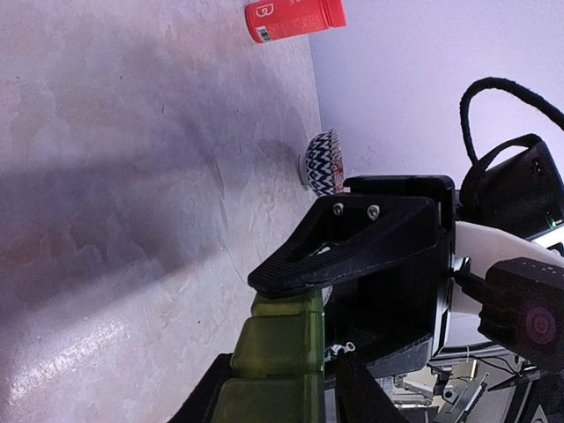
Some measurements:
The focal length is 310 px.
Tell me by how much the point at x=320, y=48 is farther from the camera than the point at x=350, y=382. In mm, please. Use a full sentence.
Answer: The additional distance from the camera to the point at x=320, y=48, beyond the point at x=350, y=382, is 660 mm.
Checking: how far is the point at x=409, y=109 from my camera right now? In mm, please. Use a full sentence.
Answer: From the lens, the point at x=409, y=109 is about 695 mm away.
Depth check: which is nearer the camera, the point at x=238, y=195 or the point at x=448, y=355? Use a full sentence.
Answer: From the camera's viewpoint, the closer of the point at x=238, y=195 and the point at x=448, y=355 is the point at x=238, y=195.
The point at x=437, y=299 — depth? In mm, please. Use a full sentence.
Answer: In camera coordinates, the point at x=437, y=299 has a depth of 132 mm.
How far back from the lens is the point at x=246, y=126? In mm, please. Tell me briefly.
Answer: The point at x=246, y=126 is at a depth of 290 mm.
